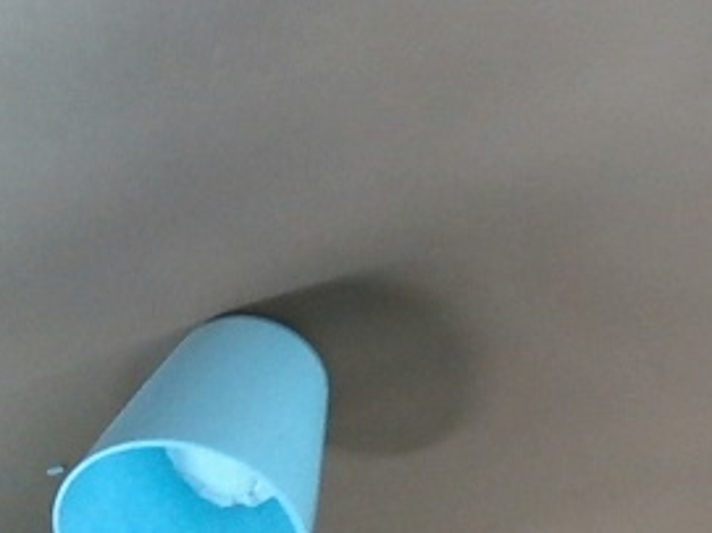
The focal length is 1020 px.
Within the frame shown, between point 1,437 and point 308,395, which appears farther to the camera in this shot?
point 1,437

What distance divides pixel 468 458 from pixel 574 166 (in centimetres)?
12.6

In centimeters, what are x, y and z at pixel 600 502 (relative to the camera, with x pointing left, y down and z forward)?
(-9.3, 9.0, 38.6)

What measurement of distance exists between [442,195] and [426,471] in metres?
0.117

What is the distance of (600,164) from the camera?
1.033 feet

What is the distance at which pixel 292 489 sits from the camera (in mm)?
292

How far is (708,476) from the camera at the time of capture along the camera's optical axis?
37.2 cm

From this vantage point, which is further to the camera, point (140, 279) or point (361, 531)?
point (361, 531)

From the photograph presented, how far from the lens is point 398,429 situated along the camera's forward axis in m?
0.381

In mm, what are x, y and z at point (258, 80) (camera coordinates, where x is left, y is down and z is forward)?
(29, -58, 318)

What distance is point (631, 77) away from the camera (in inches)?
11.75

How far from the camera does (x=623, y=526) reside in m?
0.390

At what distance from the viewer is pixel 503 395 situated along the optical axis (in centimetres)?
36.7

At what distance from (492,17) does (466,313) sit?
0.348 feet

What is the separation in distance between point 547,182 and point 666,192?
3.8 centimetres

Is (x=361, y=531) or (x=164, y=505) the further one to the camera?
(x=361, y=531)

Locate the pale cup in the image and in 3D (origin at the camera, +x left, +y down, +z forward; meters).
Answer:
[206,487], at (0.048, 0.072, 0.350)

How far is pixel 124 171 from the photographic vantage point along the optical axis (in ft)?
1.127
